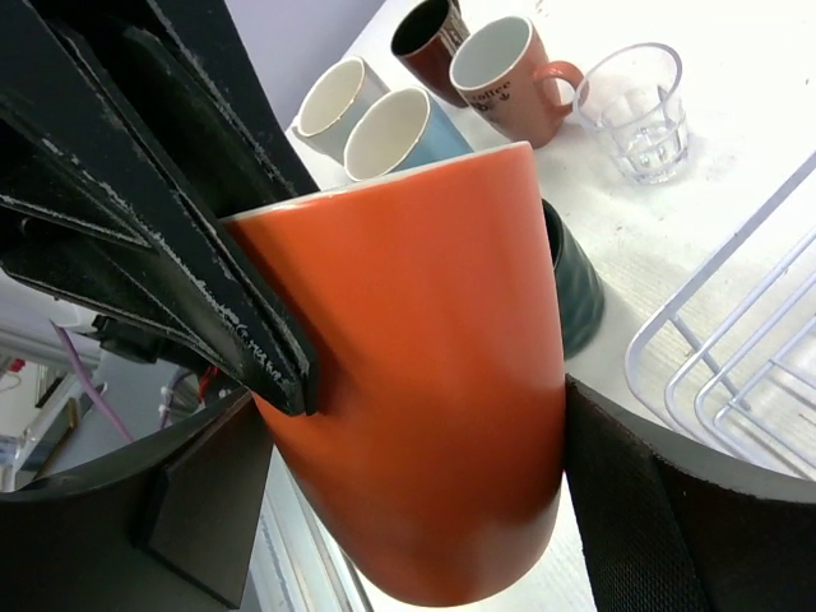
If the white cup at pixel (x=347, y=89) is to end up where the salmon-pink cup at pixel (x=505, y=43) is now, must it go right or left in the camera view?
Right.
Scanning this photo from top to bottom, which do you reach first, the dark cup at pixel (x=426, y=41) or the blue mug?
The dark cup.
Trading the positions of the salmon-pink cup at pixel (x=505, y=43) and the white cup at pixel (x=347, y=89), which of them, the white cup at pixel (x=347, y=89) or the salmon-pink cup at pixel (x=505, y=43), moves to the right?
The white cup.
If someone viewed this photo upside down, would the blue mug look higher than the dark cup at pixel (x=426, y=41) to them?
Yes.
